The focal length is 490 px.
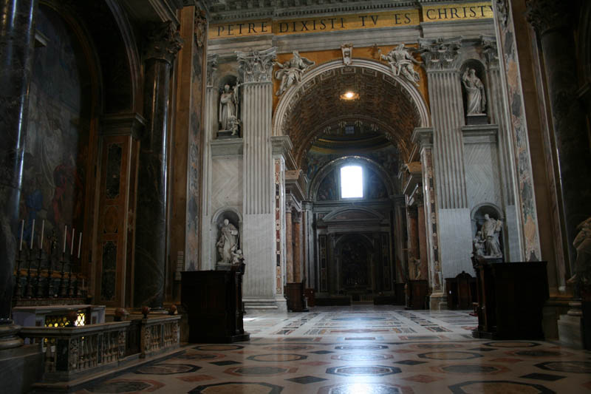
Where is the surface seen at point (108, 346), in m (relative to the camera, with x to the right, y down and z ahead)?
(-1.92, 1.53, 5.05)

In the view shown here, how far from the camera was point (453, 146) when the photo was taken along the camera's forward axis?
16.8 m

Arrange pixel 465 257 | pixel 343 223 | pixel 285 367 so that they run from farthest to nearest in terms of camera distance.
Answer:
pixel 343 223 > pixel 465 257 > pixel 285 367

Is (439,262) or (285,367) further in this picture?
(439,262)

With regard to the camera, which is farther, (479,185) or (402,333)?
(479,185)

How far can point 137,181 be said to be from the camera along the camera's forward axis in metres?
7.86

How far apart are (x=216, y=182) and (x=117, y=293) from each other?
10530 mm

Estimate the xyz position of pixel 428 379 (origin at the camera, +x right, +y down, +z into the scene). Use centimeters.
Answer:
(119, 164, 443)

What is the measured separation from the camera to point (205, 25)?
9938mm

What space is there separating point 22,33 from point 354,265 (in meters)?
27.7

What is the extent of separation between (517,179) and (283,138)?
9.85m

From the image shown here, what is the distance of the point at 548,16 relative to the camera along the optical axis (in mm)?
7781

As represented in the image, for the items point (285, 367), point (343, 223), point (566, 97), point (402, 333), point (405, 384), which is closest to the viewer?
point (405, 384)

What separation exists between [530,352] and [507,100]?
5109mm

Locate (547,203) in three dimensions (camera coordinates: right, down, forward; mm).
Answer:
(4051, 107, 7922)

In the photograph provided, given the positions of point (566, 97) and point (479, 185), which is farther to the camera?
point (479, 185)

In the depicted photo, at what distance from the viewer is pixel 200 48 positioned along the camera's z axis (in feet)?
31.8

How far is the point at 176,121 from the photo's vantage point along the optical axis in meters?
8.72

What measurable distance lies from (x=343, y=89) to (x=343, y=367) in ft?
53.4

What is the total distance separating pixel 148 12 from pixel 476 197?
12227 mm

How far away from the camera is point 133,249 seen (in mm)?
7570

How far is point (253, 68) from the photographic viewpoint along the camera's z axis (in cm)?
1812

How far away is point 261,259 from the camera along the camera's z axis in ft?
55.0
